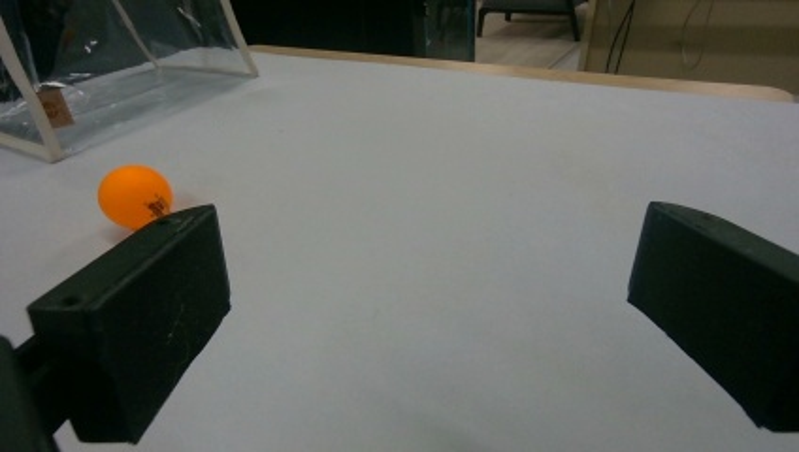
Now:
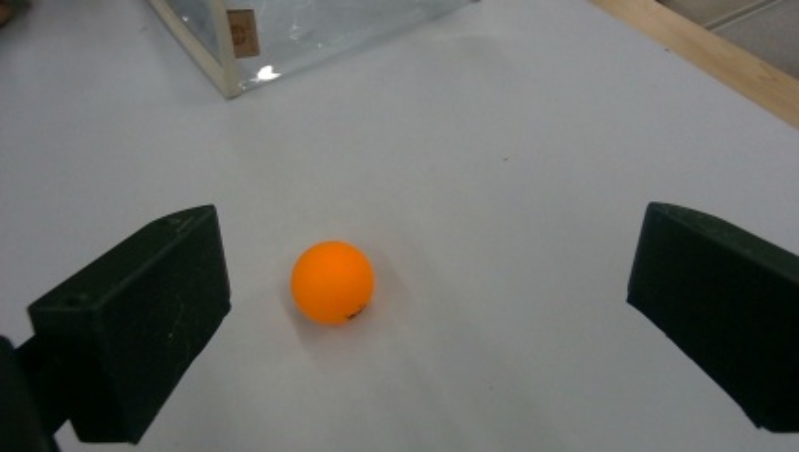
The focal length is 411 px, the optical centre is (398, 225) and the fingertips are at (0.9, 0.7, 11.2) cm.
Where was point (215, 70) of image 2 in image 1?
[31, 147]
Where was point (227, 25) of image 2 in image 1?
[39, 103]
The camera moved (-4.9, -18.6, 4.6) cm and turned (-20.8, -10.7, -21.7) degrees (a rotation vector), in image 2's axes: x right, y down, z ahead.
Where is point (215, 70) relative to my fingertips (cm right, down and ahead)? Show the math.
Same point in image 1: (31, 147)
Lens distortion: small
Corrected for the turn = (31, 147) rotated by (20.8, 10.7, 21.7) degrees = (177, -134)
Shift in y = -134 − 70 = -204 px
Pixels from centre = -134 − 225 = -359 px
Depth = (focal length × move down − pixels from centre × move ahead) ÷ shift = (411 × (-18.6) − (-359) × 4.6) ÷ (-204) = (-7644.6 − (-1651.4)) ÷ (-204) = -5993.2 ÷ (-204) = 29.4 cm
Right of the camera ≈ -13.2 cm
Down from the camera ≈ -11.2 cm
Offset = (right, down, depth) − fingertips = (-13.2, -11.2, 29.4) − (0.9, 0.7, 11.2) = (-14.1, -11.9, 18.2) cm
If I closed now, would that point be between the fingertips? no
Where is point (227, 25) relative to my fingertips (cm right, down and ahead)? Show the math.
Same point in image 1: (39, 103)
Lens distortion: small
Corrected for the turn = (39, 103) rotated by (20.8, 10.7, 21.7) degrees = (190, -189)
Shift in y = -189 − 25 = -214 px
Pixels from centre = -189 − 225 = -414 px
Depth = (focal length × move down − pixels from centre × move ahead) ÷ shift = (411 × (-18.6) − (-414) × 4.6) ÷ (-214) = (-7644.6 − (-1904.4)) ÷ (-214) = -5740.2 ÷ (-214) = 26.8 cm
Right of the camera ≈ -11.3 cm
Down from the camera ≈ -13.2 cm
Offset = (right, down, depth) − fingertips = (-11.3, -13.2, 26.8) − (0.9, 0.7, 11.2) = (-12.2, -13.9, 15.6) cm
If I closed now, would that point be between the fingertips? no
